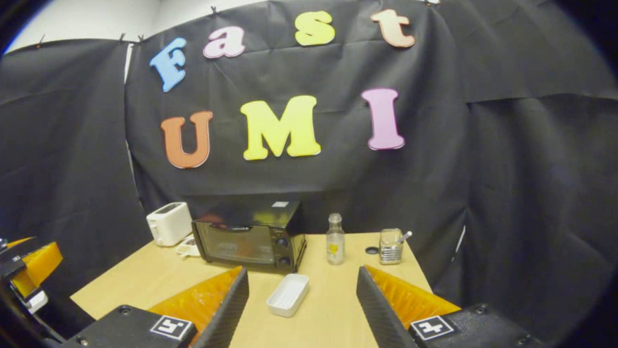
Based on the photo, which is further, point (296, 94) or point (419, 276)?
point (296, 94)

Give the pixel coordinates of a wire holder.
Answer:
(391, 246)

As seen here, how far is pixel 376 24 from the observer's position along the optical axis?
86.1cm

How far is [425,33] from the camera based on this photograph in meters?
0.81

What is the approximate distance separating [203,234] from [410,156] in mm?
910

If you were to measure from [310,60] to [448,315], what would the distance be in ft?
3.57

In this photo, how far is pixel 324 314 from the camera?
1.482 ft

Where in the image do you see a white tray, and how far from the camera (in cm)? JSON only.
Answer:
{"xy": [288, 294], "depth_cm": 51.5}

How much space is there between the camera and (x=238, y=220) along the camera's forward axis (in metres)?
0.66

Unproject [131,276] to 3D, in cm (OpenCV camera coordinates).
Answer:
(-67.4, 43.6, 57.2)

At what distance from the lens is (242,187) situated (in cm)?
103.8

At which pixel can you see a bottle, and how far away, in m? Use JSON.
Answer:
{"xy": [333, 239], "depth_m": 0.677}

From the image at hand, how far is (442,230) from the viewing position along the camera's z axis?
37.65 inches

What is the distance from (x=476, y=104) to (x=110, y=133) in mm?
1755

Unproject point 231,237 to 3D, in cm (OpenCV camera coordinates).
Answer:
(-24.2, 22.2, 64.7)

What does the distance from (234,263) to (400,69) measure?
112.8 cm

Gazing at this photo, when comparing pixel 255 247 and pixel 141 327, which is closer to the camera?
pixel 141 327

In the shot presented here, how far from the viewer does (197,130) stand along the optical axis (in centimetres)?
96.6

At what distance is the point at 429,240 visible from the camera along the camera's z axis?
97.3 centimetres

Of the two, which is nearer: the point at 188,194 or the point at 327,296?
the point at 327,296
